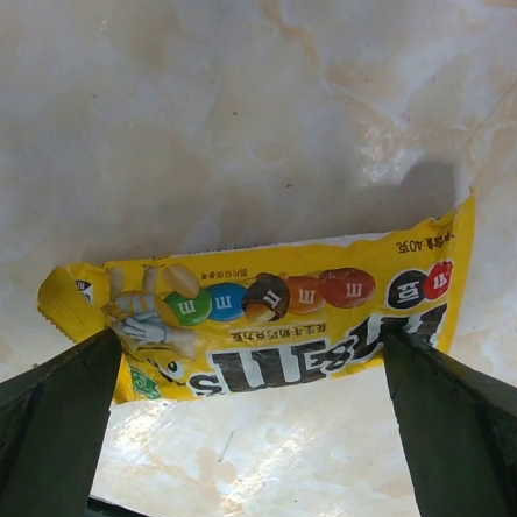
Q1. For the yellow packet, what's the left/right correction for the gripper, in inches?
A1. right 0.3 in

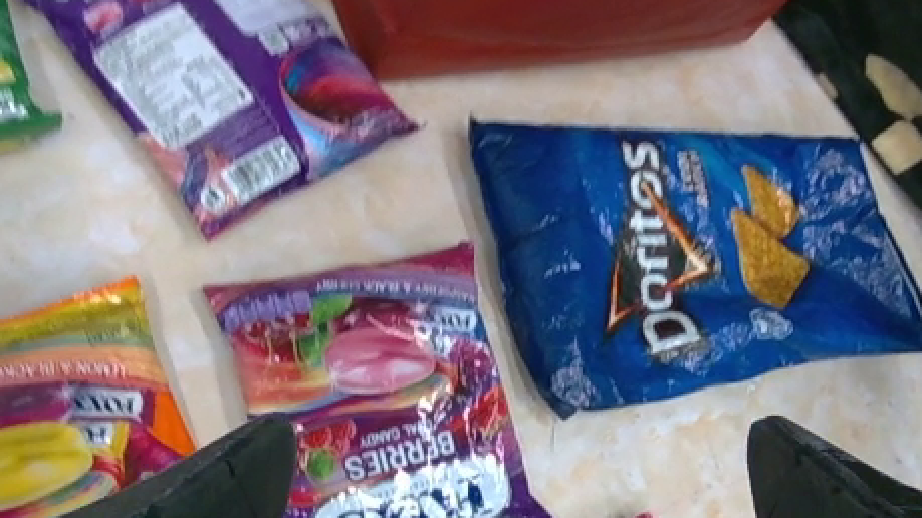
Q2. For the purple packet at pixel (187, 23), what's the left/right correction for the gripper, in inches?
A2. left 6.4 in

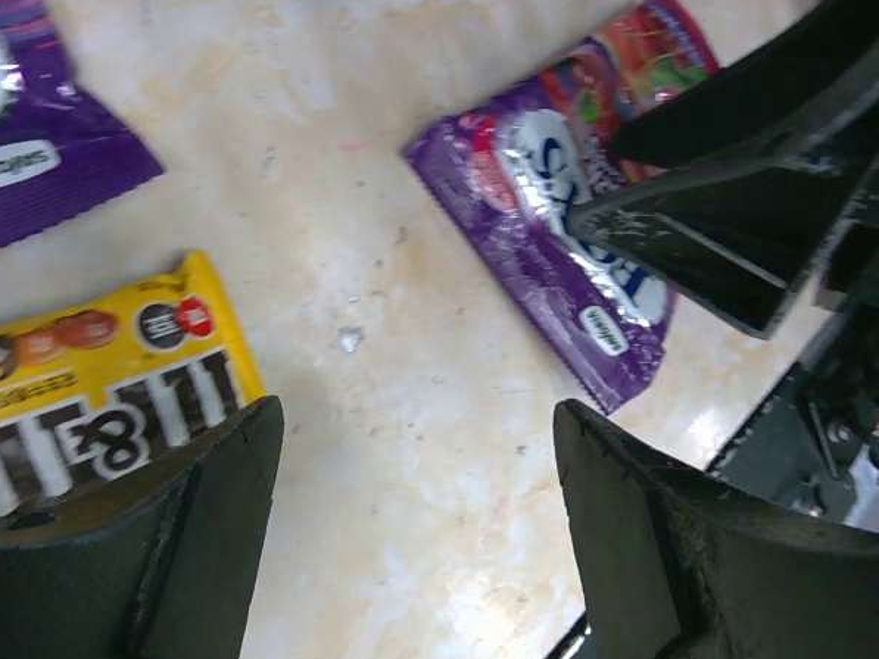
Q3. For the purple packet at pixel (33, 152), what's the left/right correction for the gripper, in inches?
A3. left 3.9 in

